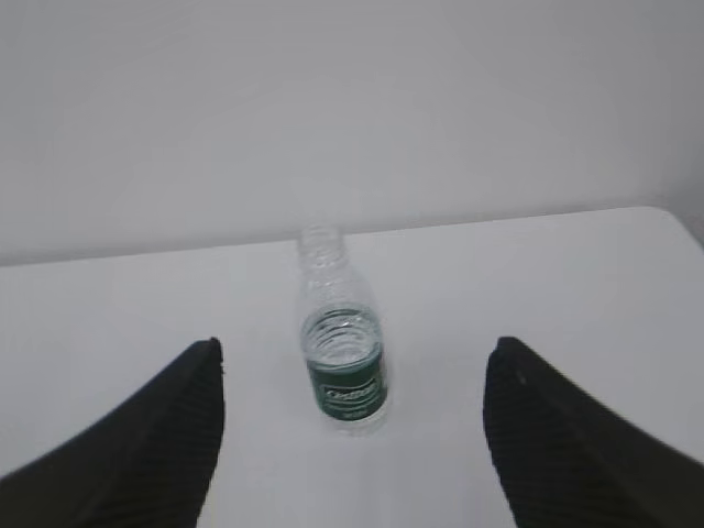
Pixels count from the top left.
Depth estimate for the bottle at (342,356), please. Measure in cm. Depth: 36.8cm.
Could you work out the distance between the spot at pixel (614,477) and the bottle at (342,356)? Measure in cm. It comes to 30.6cm.
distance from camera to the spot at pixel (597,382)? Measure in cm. 43.1cm.
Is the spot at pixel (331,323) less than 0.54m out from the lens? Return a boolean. true
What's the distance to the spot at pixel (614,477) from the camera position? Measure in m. 0.068m from the camera.
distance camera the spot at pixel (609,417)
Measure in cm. It's about 8.5cm away.
